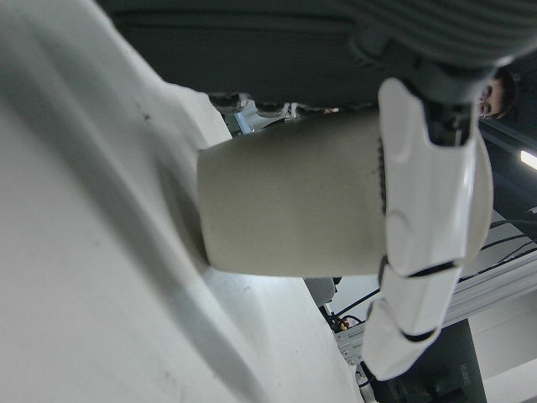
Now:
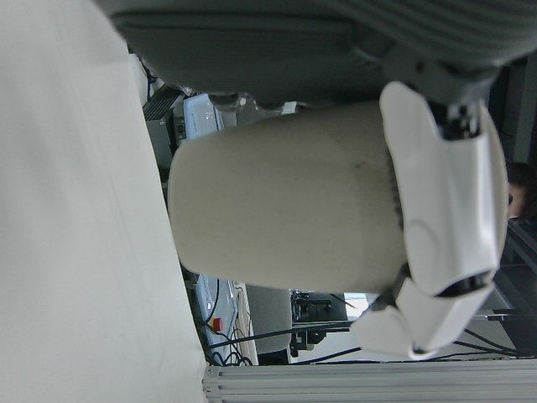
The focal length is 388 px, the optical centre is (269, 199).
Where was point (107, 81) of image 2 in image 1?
[219, 126]
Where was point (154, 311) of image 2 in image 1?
[308, 305]
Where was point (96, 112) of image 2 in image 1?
hidden
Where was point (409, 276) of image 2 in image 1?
on the gripper
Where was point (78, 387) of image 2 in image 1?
[327, 383]
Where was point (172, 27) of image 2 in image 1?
on the gripper
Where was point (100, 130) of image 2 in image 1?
hidden
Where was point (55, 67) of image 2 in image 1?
[213, 134]
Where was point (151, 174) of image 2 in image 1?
hidden
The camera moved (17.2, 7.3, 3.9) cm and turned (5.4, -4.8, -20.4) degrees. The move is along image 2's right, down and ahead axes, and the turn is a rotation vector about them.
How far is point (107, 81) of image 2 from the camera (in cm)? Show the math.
Match in image 1: (219, 126)
Lens distortion: small
Corrected for the turn = (219, 126) rotated by (-5.4, 4.8, 20.4) degrees = (273, 156)
Disparity in x = 273 − 107 = 166 px
Pixels from centre = 273 − 269 = 4 px
Depth = (focal length × move right − pixels from centre × move ahead) ÷ disparity = (388 × 17.2 − 4 × 3.9) ÷ 166 = (6673.6 − 15.6) ÷ 166 = 6658 ÷ 166 = 40.1 cm
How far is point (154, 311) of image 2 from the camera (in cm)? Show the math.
Match in image 1: (308, 305)
Lens distortion: small
Corrected for the turn = (308, 305) rotated by (-5.4, 4.8, 20.4) degrees = (294, 359)
Disparity in x = 294 − 154 = 140 px
Pixels from centre = 294 − 269 = 25 px
Depth = (focal length × move right − pixels from centre × move ahead) ÷ disparity = (388 × 17.2 − 25 × 3.9) ÷ 140 = (6673.6 − 97.5) ÷ 140 = 6576.1 ÷ 140 = 47.0 cm
